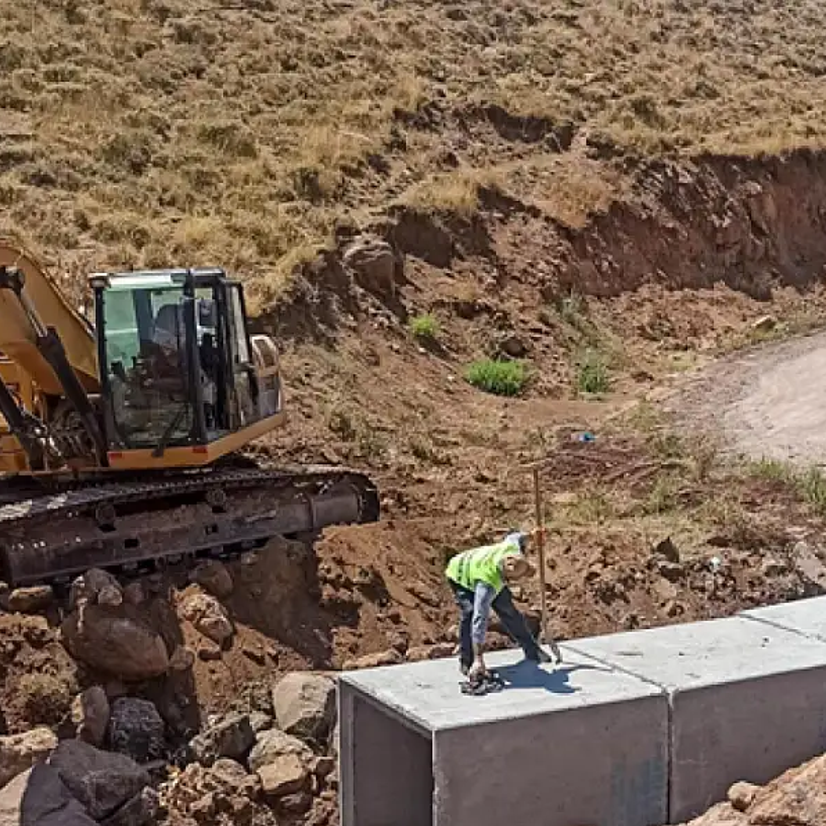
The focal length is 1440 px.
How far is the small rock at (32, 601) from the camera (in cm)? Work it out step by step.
Opposite edges: (4, 602), (54, 598)
Real size ≈ 41.4 cm
Apparent size = √((54 - 4)² + (602 - 598)²) = 50 px
Depth = focal length × real size / apparent size = 1440 × 41.4 / 50 = 1192.3 cm
